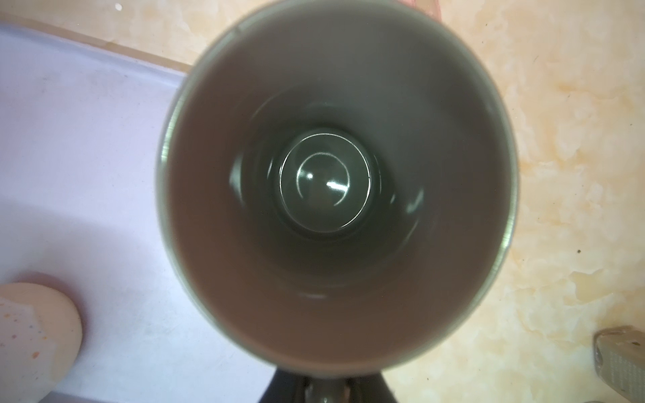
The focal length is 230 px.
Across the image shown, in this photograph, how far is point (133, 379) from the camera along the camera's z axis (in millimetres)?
193

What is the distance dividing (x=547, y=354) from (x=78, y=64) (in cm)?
46.1

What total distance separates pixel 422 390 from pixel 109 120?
0.344 m

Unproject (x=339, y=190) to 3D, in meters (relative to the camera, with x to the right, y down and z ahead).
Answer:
(0.008, -0.001, 0.138)

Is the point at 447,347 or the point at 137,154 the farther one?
the point at 447,347

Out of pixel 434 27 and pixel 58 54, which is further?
pixel 58 54

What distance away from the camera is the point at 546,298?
20.4 centimetres

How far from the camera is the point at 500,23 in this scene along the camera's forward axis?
18.9cm

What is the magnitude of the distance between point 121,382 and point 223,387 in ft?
0.280

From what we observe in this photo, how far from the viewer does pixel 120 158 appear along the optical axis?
182mm

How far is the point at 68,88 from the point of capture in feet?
0.583

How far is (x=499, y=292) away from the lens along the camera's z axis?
0.203 m

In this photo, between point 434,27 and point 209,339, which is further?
point 209,339

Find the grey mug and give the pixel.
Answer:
(335, 181)

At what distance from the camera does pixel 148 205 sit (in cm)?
18.5

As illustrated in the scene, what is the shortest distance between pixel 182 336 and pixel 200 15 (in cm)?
24.8

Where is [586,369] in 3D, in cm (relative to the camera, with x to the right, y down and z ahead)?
(24.0, 15.4, 20.9)

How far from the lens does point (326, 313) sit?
6.8cm
